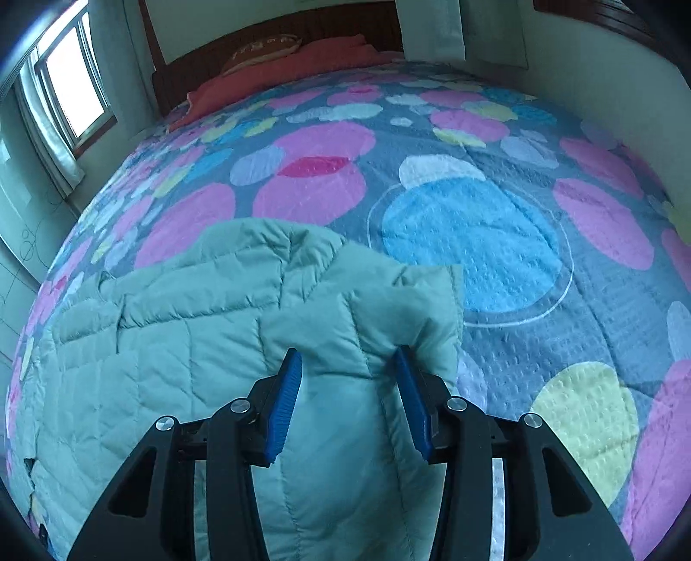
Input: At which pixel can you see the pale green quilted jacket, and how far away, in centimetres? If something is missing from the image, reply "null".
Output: column 207, row 328, 16.0 cm
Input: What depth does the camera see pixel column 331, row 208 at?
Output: About 23.0 cm
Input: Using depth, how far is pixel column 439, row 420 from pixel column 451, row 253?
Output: About 13.2 cm
